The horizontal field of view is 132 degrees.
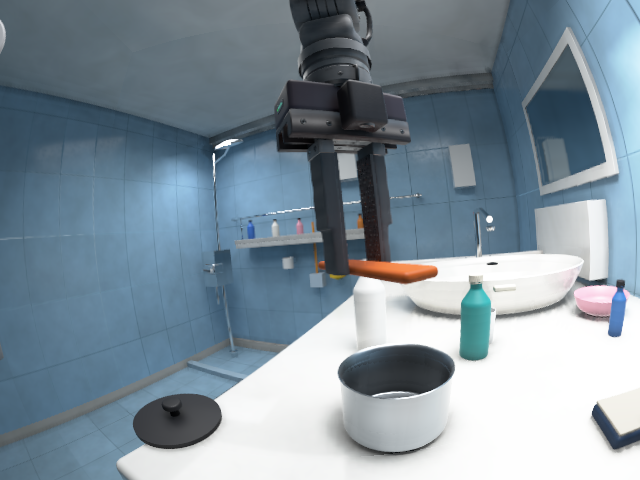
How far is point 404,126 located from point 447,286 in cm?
61.9

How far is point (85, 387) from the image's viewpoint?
4.392ft

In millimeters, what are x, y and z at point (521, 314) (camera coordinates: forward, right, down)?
(652, 598, 221)

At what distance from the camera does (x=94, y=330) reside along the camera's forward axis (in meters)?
1.536

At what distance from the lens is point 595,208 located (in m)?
0.663

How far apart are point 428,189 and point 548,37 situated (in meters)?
1.495

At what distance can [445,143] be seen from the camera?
2.018 m

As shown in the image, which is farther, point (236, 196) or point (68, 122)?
point (236, 196)

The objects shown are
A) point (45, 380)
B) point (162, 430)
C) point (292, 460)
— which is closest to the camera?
point (292, 460)

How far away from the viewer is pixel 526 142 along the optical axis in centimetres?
139.8

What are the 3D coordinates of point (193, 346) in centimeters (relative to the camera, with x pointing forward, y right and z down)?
(246.4, -127.8, 107.6)

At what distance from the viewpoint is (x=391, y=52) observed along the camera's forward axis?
5.260 feet

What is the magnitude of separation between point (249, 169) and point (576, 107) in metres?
2.746

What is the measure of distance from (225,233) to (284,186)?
0.888m

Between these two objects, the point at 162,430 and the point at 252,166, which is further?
the point at 252,166

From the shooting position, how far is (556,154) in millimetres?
991

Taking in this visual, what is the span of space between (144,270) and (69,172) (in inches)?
41.50

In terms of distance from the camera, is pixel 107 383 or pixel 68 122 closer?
pixel 68 122

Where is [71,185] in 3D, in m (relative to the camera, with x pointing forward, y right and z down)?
(1.443, -1.839, -0.403)

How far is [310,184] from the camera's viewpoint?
250.7 cm

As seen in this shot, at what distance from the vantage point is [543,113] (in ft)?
3.359

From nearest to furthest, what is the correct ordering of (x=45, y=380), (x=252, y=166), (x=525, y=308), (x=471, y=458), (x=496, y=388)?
1. (x=471, y=458)
2. (x=496, y=388)
3. (x=525, y=308)
4. (x=45, y=380)
5. (x=252, y=166)

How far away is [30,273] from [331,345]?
2.006m
